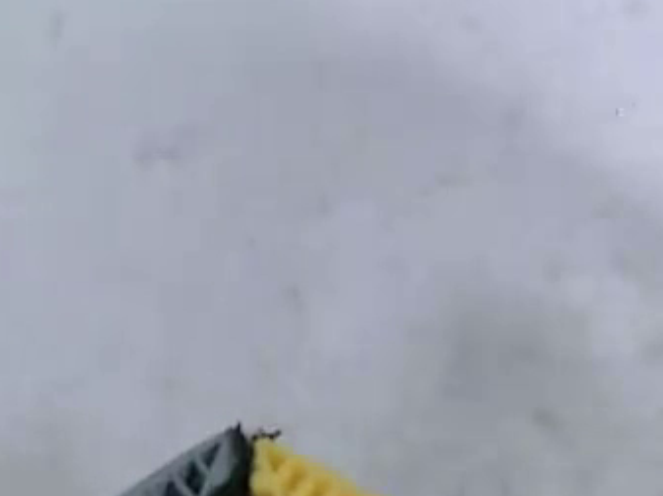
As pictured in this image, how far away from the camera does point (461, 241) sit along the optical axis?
22.8 cm

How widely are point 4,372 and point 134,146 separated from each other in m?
0.070

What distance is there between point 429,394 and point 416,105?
8.5 centimetres

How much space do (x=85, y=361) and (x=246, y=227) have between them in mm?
53

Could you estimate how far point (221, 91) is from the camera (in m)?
0.250

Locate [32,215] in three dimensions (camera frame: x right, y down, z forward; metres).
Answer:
(-0.077, -0.008, 0.227)

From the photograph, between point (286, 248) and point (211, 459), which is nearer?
point (211, 459)

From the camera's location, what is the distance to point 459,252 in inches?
8.89

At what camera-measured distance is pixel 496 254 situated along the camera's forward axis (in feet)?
0.743

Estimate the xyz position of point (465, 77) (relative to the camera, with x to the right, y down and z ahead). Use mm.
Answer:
(37, -47, 255)

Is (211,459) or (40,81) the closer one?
(211,459)

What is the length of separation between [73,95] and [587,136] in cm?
14.0

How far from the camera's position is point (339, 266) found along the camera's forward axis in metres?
0.222

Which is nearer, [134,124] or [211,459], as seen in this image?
[211,459]

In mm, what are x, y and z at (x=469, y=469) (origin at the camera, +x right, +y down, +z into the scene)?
(30, 49, 197)

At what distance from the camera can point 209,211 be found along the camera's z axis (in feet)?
0.753

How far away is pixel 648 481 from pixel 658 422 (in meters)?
0.014

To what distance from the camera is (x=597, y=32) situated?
0.266 m

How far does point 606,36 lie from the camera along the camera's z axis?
265 millimetres

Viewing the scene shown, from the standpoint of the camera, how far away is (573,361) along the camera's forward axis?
8.35 inches

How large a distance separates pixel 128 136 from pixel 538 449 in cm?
13.2
